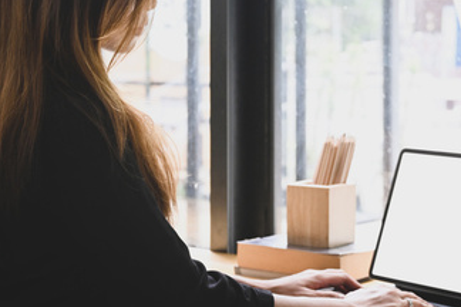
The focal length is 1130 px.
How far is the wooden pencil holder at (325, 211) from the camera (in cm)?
220.5
